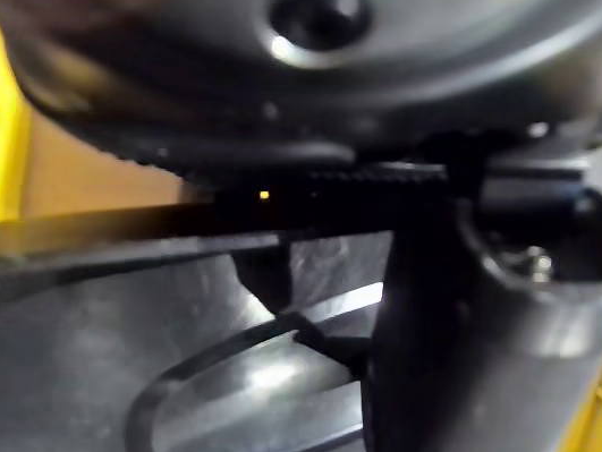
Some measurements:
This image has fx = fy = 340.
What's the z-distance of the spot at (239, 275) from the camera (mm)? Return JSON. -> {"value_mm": 94}
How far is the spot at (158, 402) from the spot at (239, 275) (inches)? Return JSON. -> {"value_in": 2.0}
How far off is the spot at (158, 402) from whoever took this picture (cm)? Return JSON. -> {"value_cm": 10.3}
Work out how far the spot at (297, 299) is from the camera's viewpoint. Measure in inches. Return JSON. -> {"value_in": 3.9}
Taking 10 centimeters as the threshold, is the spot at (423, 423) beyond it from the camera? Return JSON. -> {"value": false}
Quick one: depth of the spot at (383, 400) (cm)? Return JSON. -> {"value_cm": 6.7}
